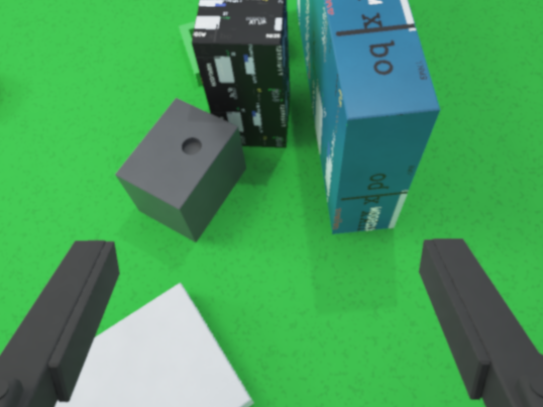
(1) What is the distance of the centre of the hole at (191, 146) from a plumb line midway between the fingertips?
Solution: 17 centimeters
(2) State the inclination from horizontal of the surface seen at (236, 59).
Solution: 90°
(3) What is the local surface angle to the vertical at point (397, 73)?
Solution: 90°
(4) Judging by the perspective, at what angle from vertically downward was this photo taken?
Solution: 25°
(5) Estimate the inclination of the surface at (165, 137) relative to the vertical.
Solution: 90°
